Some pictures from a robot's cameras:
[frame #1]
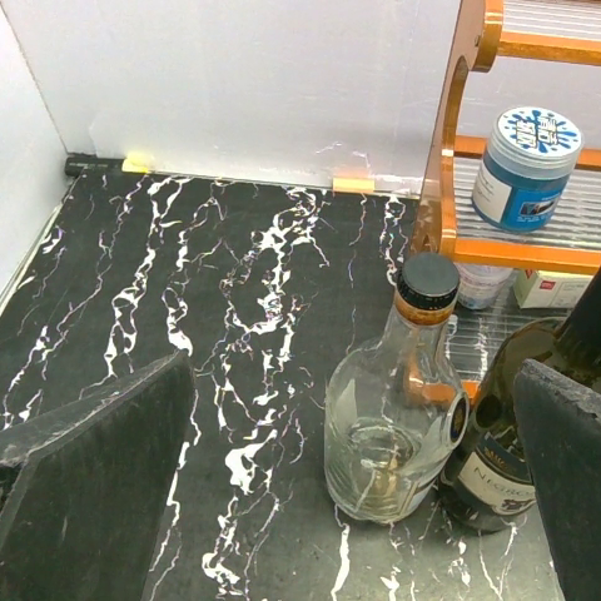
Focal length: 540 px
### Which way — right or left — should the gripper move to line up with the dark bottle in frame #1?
right

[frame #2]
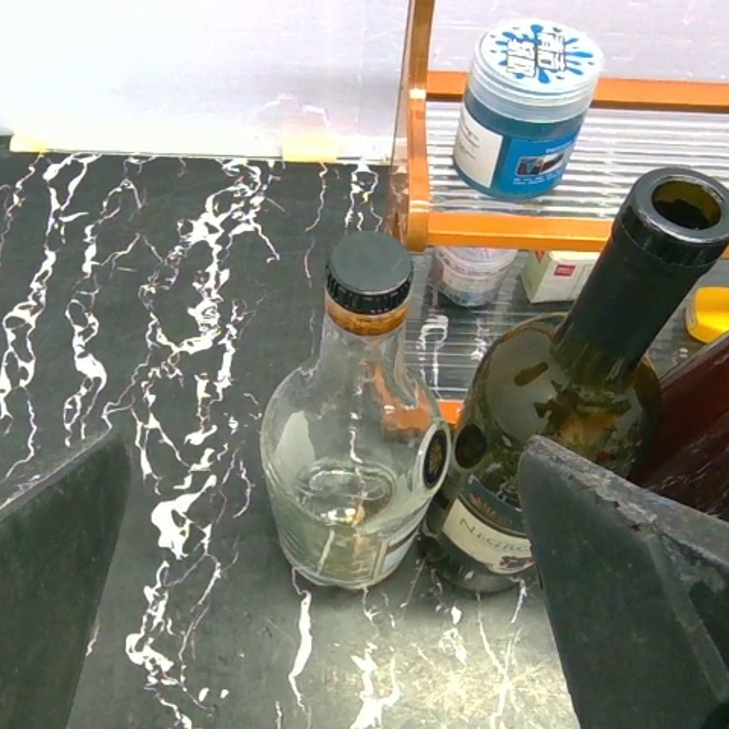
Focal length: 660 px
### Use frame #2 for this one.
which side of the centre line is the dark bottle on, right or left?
right

